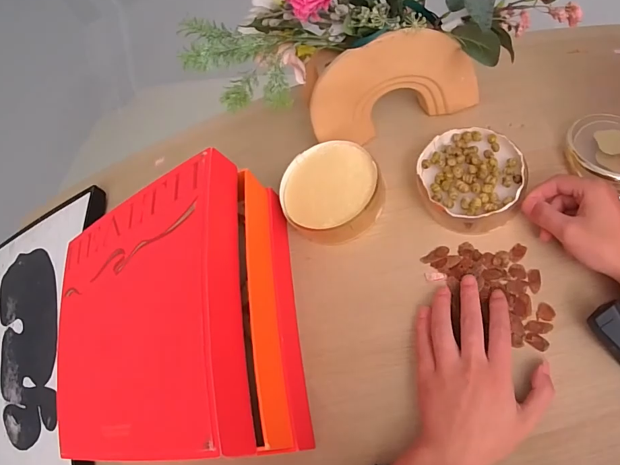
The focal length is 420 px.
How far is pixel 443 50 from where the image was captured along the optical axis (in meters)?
0.40

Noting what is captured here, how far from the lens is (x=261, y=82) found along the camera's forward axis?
0.40 m

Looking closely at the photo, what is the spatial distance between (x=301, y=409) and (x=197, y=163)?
264 mm

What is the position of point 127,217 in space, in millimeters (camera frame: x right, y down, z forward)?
(-209, -20, 440)

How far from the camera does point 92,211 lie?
2.052 ft

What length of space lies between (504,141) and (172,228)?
1.163ft

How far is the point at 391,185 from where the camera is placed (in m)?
0.48

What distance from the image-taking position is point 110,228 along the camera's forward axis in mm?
452

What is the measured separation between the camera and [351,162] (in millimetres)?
458

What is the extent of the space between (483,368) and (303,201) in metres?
0.26

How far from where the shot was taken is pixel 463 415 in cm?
30.2

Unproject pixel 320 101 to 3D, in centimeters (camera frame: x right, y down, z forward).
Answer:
(0.8, -14.1, 43.0)

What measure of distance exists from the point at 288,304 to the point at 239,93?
0.23 metres

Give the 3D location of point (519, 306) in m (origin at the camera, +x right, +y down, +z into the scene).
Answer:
(0.203, 0.071, 0.361)

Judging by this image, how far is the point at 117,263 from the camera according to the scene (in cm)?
42.0

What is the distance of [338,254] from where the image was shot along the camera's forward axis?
0.46 m
